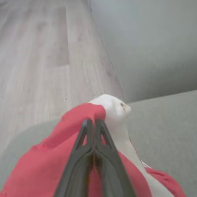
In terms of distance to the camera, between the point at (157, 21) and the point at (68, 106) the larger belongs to the point at (68, 106).
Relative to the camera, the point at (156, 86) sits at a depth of 531 millimeters.
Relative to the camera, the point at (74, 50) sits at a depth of 1270 millimeters.
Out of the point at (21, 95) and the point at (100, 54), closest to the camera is the point at (21, 95).
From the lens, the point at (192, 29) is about 561 millimeters away.
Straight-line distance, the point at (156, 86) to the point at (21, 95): 798 millimeters.
